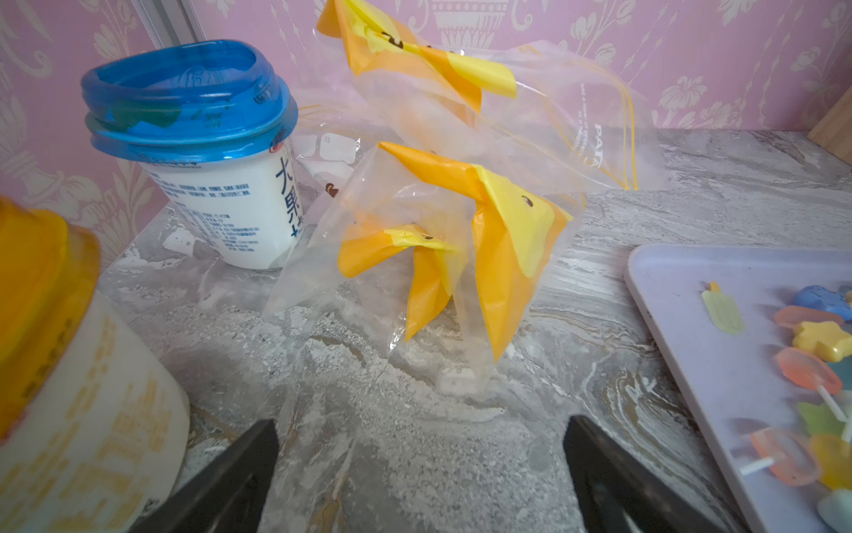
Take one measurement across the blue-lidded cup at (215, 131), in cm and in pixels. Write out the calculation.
True span ≈ 8.6 cm
Edges: (164, 191), (271, 67)
Span in pixels = √((271 − 164)² + (191 − 67)²) = 164 px
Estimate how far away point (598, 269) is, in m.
0.22
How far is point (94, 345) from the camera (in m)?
0.10
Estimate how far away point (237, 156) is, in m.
0.14
